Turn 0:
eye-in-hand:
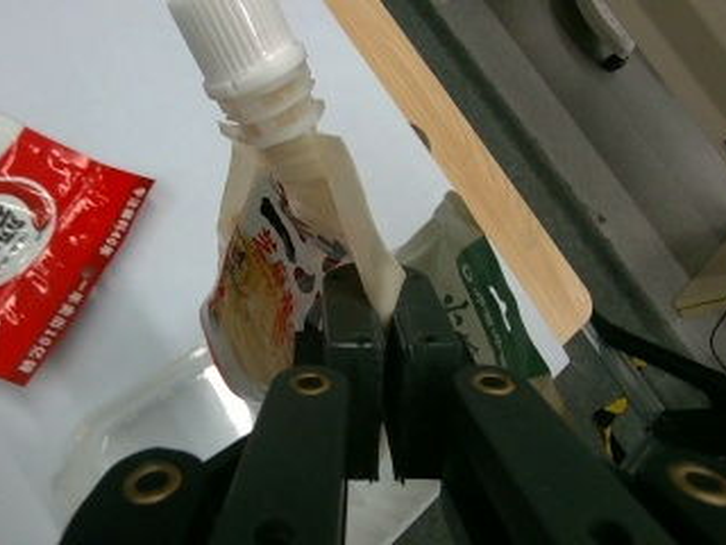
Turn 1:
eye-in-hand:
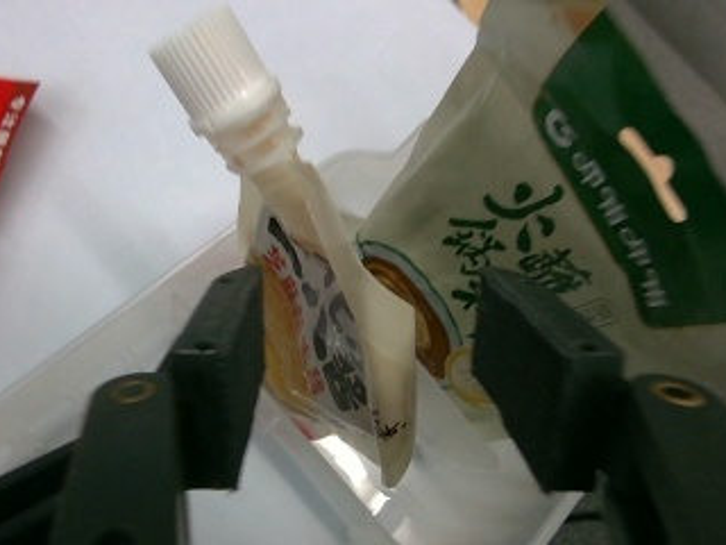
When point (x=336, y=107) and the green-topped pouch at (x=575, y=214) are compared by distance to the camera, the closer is the green-topped pouch at (x=575, y=214).
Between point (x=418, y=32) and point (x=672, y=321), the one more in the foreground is point (x=672, y=321).
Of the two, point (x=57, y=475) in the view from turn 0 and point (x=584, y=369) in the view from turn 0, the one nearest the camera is point (x=57, y=475) in the view from turn 0.
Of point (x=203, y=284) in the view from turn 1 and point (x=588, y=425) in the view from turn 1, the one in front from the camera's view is point (x=588, y=425) in the view from turn 1.
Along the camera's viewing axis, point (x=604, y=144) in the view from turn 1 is 13 centimetres out.
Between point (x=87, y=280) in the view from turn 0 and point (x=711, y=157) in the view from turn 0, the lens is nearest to point (x=87, y=280) in the view from turn 0.
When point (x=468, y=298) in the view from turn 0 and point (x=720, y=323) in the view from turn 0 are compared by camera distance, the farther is point (x=720, y=323) in the view from turn 0.
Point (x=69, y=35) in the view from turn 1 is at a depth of 25 centimetres.
